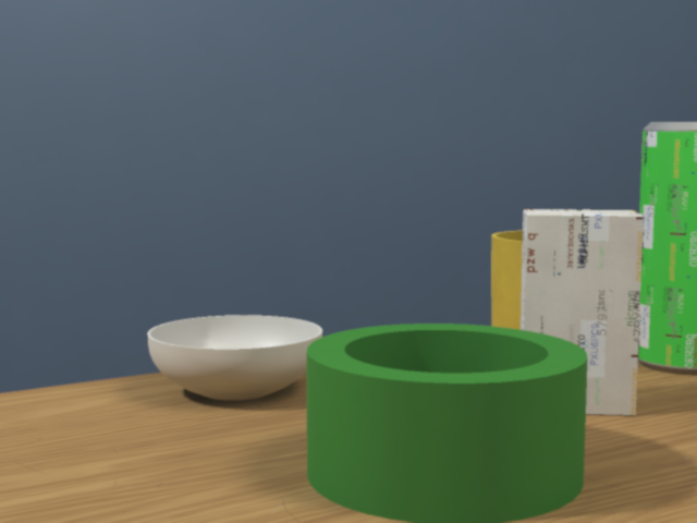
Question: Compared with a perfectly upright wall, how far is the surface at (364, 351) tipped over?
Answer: 0°.

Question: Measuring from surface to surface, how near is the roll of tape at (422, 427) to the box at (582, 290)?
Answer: 0.042 m.

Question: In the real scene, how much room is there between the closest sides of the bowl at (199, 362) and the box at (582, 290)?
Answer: 0.096 m.

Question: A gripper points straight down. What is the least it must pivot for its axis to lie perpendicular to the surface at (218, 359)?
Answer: 85°.

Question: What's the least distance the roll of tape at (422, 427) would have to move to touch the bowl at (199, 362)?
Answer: 0.058 m.

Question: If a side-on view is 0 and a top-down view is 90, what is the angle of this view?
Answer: 7°.

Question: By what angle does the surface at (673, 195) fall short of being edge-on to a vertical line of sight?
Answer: 0°.

